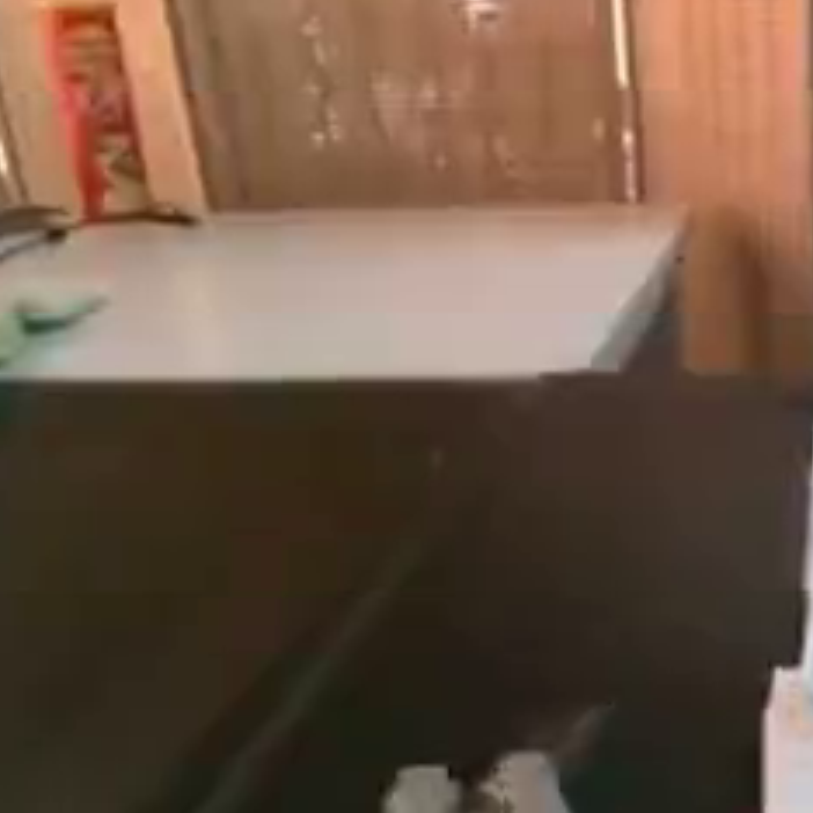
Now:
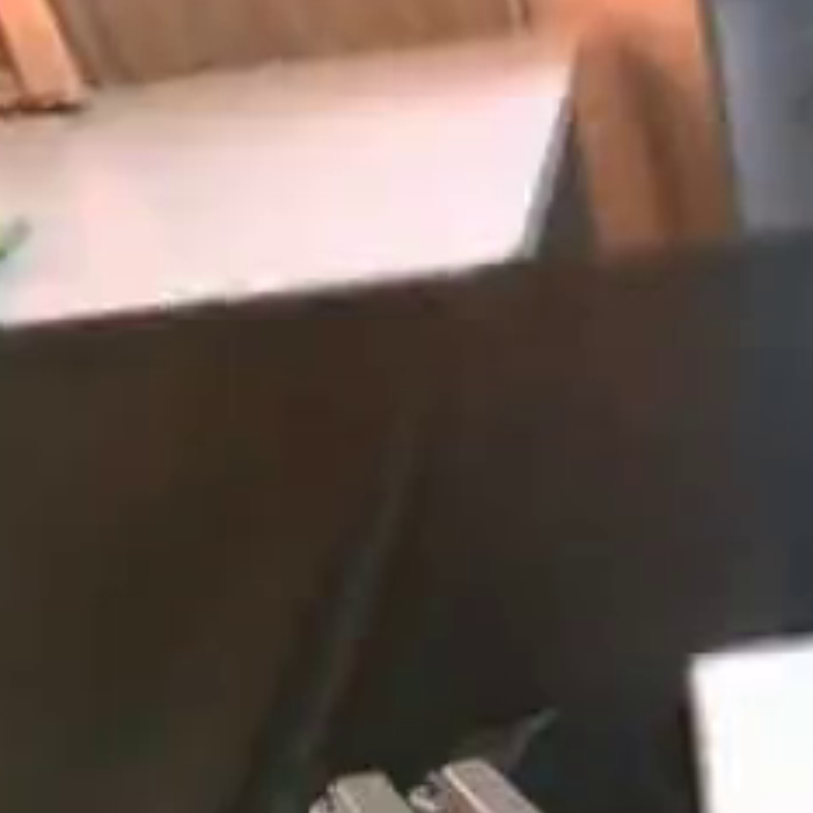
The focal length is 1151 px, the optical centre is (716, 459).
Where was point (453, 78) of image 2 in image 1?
[560, 228]
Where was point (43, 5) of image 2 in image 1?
[188, 135]
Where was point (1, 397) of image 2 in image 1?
[28, 436]
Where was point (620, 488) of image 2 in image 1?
[661, 589]
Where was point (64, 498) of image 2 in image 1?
[36, 534]
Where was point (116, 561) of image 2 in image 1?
[64, 600]
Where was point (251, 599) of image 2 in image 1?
[199, 656]
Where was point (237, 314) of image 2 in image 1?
[284, 390]
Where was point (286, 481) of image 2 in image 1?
[281, 543]
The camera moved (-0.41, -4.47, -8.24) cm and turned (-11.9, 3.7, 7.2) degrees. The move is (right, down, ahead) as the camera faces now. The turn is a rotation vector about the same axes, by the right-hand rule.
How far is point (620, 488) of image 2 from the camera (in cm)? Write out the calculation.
Match in image 1: (661, 589)
Lens distortion: small
With the camera's turn undone = (661, 589) rotated by (11.9, -3.7, -7.2) degrees = (588, 360)
Shift in y = 360 - 488 = -128 px
Pixels from centre = 360 - 459 = -99 px
Depth = (focal length × move down - pixels from centre × move ahead) / shift = (1151 × (-4.47) - (-99) × (-8.24)) / (-128) = (-5144.97 - 815.76) / (-128) = -5960.73 / (-128) = 46.6 cm
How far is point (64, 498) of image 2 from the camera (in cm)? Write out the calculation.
Match in image 1: (36, 534)
Lens distortion: small
With the camera's turn undone = (36, 534) rotated by (11.9, -3.7, -7.2) degrees = (-68, 386)
Shift in x = -68 - 64 = -132 px
Pixels from centre = -68 - 716 = -784 px
Depth = (focal length × move right - pixels from centre × move ahead) / shift = (1151 × (-0.41) - (-784) × (-8.24)) / (-132) = (-471.91 - 6460.16) / (-132) = -6932.07 / (-132) = 52.5 cm
